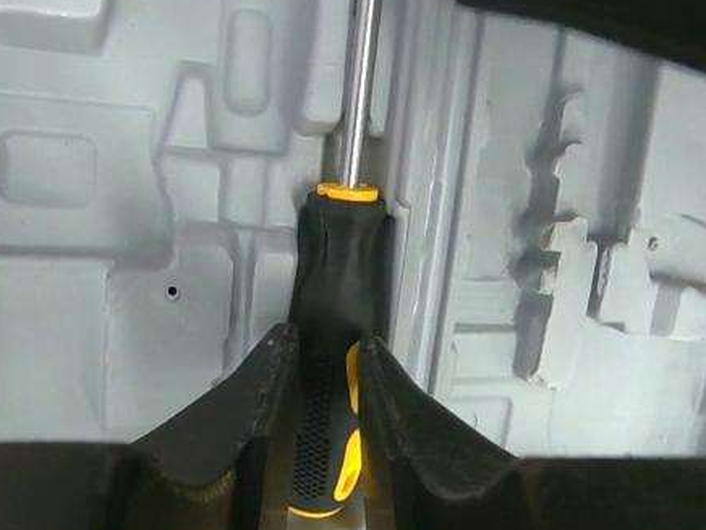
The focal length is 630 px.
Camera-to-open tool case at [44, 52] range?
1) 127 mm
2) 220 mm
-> 1
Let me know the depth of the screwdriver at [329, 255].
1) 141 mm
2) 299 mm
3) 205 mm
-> 1
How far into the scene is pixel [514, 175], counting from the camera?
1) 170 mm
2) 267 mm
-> 1
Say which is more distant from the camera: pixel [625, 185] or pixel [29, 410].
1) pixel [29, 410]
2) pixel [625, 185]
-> 2
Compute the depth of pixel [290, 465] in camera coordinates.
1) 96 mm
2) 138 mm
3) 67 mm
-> 2
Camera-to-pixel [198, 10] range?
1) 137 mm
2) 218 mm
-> 1
